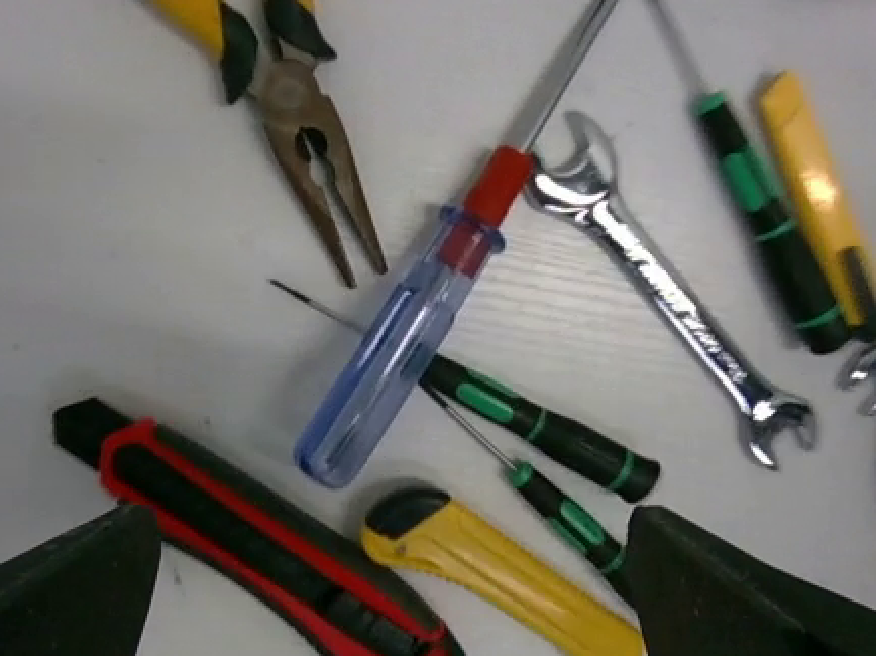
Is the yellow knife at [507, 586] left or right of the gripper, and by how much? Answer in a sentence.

To be in line with the yellow knife at [507, 586], the fingertips should slide 3.6 cm to the right.

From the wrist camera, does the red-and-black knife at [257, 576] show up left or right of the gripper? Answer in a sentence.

The side of the gripper that the red-and-black knife at [257, 576] is on is the left.

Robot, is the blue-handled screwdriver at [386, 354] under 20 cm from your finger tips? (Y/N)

Y

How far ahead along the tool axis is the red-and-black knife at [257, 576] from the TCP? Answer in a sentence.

The along-axis distance from the fingertips to the red-and-black knife at [257, 576] works out to 4.5 cm.

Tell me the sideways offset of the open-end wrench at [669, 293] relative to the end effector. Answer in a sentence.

The arm's lateral step to align the jaws with the open-end wrench at [669, 293] is 9.1 cm to the right.

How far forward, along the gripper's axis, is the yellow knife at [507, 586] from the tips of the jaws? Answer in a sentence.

Measured along the approach axis, the fingertips are short of the yellow knife at [507, 586] by 5.2 cm.

